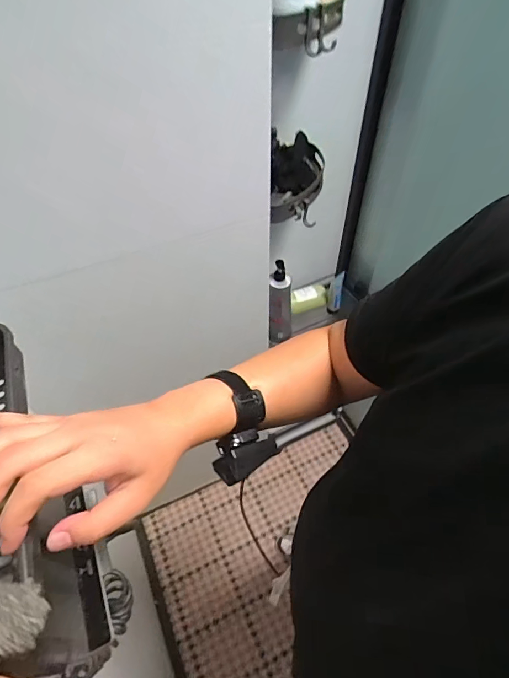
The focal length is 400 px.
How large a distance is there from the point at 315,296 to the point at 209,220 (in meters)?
0.47

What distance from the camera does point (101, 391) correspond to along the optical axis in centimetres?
112.9

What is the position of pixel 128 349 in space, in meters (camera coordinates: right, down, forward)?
(-0.345, 0.029, 1.101)

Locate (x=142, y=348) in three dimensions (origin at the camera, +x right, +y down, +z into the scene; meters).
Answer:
(-0.310, 0.025, 1.112)

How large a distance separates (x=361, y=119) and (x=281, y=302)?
1.885ft

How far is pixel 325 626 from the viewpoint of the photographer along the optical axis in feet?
1.38

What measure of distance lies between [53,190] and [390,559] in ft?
2.66

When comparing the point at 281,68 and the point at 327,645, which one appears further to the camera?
the point at 281,68

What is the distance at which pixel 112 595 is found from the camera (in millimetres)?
613

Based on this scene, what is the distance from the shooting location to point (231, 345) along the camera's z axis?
1169 millimetres

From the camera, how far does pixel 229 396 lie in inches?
15.38

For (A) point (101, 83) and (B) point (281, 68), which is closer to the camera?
(A) point (101, 83)

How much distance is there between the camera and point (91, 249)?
0.88 metres

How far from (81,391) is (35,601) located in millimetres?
914

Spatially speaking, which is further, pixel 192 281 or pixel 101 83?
pixel 192 281

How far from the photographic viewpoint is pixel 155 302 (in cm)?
104.6

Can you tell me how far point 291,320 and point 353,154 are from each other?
0.58 m

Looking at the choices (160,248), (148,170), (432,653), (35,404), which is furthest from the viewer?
(35,404)

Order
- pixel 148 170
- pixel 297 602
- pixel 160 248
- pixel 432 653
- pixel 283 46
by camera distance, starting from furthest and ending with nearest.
pixel 160 248, pixel 148 170, pixel 283 46, pixel 297 602, pixel 432 653

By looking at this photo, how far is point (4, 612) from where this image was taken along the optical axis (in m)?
0.24

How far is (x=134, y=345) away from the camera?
1.10 metres

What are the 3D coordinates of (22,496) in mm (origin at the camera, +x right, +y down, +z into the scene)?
(-141, 96, 245)

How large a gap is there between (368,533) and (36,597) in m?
0.33
